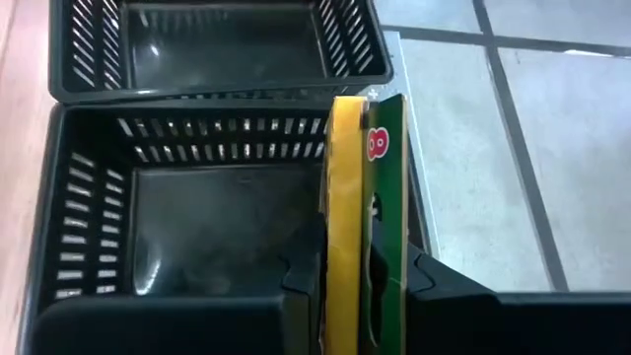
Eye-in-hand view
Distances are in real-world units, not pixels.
The vector from the spot at (462, 263) to the spot at (365, 244) has a length of 1.37 m.
Looking through the camera, the spot at (397, 164) is about 0.07 m away.
Depth comparison of the spot at (557, 272) and the spot at (100, 205): the farther is the spot at (557, 272).
The estimated depth of the spot at (462, 263) from the camera is 1.27 m.
The depth at the spot at (526, 239) is 1.37 m.
Seen from the camera, of the spot at (365, 244) and the spot at (549, 163) the further one is the spot at (549, 163).
The spot at (397, 164) lies at a distance from the spot at (526, 239) of about 1.60 m.
